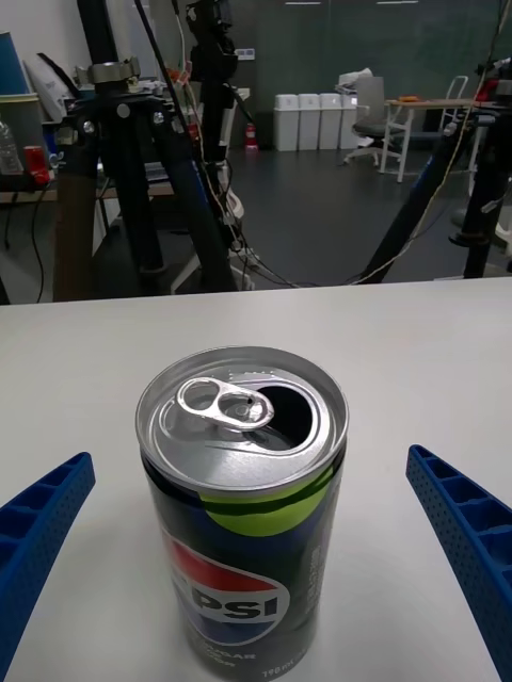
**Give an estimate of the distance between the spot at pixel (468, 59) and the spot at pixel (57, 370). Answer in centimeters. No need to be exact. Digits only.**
753

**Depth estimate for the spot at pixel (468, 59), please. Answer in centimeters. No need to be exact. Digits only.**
582

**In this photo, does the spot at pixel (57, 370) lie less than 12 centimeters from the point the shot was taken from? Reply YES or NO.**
NO

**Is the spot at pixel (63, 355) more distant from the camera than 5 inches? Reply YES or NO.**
YES

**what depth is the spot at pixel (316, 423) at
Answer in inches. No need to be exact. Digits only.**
4

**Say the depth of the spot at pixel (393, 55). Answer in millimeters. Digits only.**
5794

